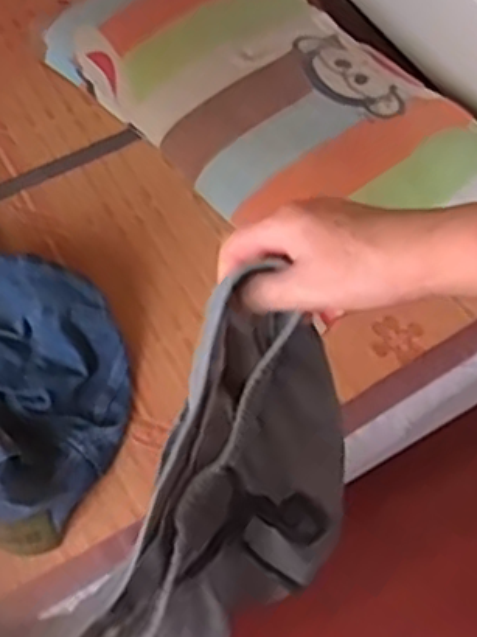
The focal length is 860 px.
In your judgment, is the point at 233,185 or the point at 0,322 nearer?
the point at 0,322

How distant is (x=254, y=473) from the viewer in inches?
19.85

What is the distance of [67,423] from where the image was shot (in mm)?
1083

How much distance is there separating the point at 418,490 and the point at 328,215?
103.1 cm

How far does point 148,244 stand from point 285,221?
0.799 m

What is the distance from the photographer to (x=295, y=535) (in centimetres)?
46.8

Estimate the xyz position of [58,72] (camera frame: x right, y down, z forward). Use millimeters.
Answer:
(-296, -405, 1388)

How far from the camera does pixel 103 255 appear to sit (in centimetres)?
124.5

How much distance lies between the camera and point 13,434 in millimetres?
1049

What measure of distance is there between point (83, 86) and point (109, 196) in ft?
0.695

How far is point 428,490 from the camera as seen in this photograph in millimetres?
1404

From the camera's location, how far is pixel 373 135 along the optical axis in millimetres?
1160

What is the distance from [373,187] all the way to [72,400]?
47.2cm

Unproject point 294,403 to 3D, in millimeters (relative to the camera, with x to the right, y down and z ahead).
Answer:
(34, 51, 529)

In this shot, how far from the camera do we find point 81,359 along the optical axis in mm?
1113

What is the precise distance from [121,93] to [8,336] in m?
0.403

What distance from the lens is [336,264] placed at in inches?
17.43

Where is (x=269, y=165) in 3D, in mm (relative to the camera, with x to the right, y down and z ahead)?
(44, -221, 1231)

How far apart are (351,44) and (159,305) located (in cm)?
48.1
